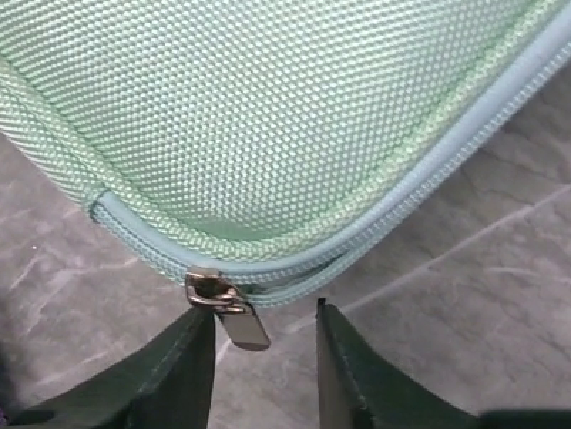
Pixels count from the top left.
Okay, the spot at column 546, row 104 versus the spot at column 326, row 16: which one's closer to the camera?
the spot at column 326, row 16

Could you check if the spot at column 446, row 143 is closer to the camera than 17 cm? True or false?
true

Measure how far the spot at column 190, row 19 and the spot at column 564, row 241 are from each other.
15.8 cm

